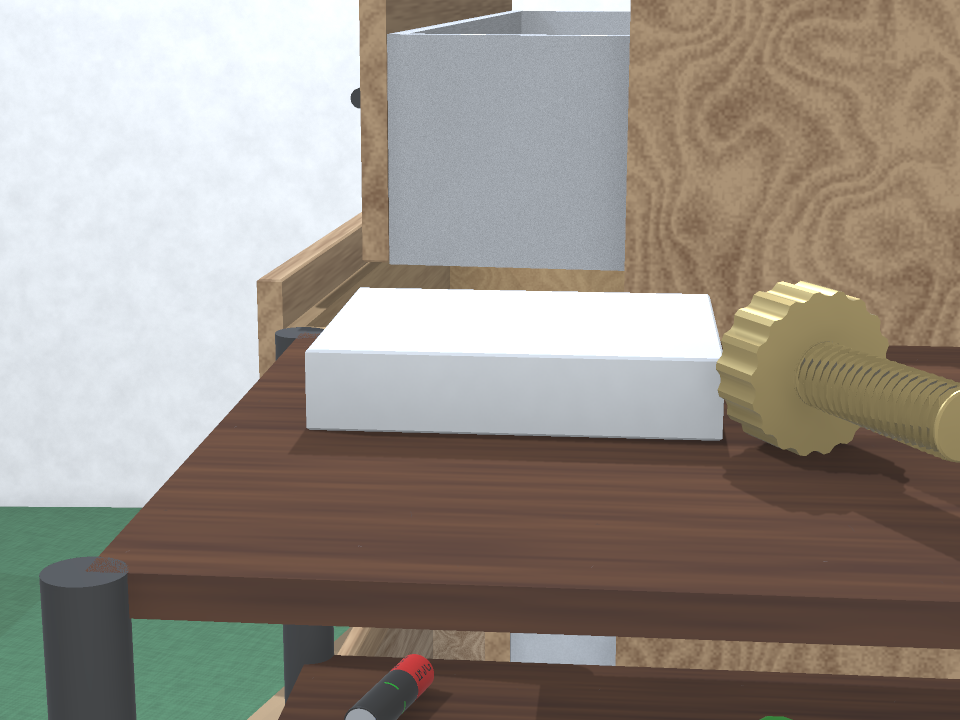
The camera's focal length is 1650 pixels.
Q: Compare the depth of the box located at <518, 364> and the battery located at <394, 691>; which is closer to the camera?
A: box
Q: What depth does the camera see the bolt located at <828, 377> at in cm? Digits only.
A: 45.1
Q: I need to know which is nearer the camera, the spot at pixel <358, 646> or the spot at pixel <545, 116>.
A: spot at pixel <545, 116>
